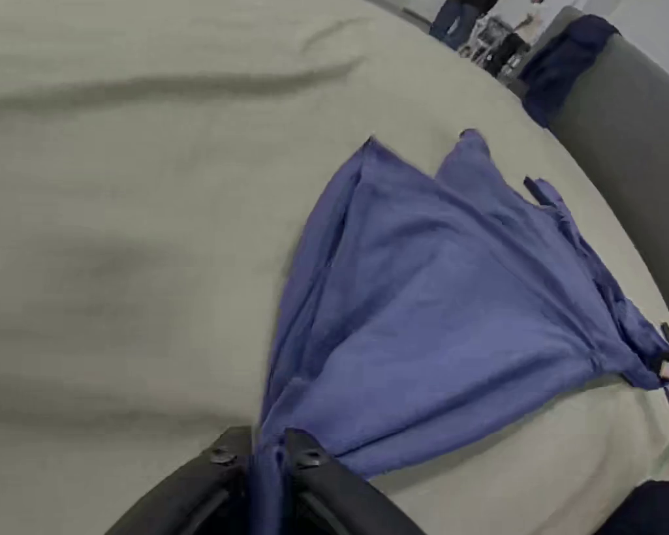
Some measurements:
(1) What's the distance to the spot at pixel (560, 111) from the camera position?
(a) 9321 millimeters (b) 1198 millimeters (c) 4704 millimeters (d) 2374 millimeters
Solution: (b) 1198 millimeters
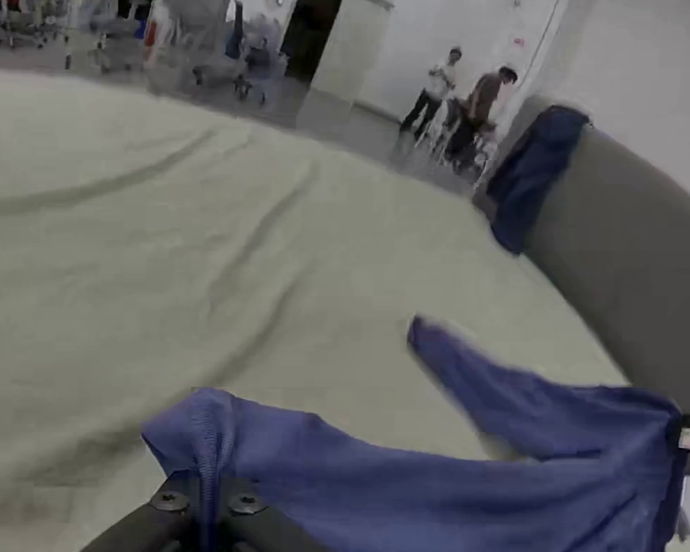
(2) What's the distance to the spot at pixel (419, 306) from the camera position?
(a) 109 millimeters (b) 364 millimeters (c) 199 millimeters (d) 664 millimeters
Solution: (d) 664 millimeters
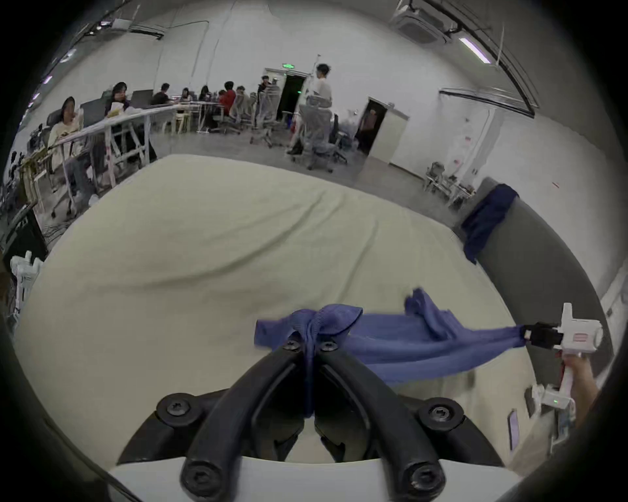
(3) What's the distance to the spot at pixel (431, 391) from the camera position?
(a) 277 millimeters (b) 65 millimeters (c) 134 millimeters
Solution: (a) 277 millimeters
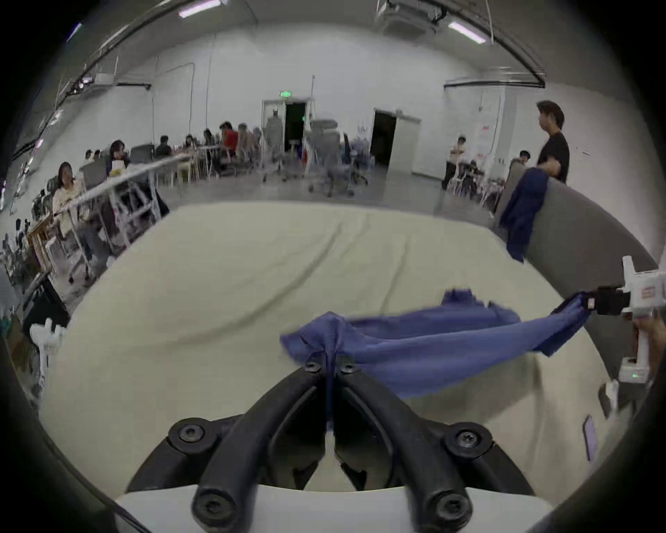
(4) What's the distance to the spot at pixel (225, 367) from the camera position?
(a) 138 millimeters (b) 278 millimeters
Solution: (b) 278 millimeters
